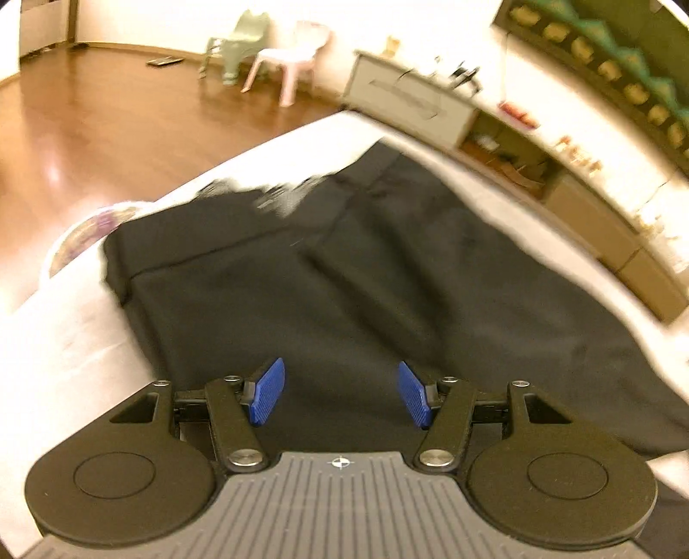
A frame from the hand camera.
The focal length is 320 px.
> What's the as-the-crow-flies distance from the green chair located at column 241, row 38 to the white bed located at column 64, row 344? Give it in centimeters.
Around 200.4 cm.
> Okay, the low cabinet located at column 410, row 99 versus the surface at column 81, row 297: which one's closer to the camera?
The surface at column 81, row 297.
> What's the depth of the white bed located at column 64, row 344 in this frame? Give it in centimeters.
Around 14.9 cm.
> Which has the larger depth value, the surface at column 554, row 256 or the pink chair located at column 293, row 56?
The pink chair located at column 293, row 56.
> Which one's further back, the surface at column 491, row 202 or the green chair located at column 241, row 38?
The green chair located at column 241, row 38.
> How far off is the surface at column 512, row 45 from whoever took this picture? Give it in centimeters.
Around 105.6 cm.
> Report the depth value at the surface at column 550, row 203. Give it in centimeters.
Around 120.0 cm.
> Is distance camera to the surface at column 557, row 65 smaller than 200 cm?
Yes.
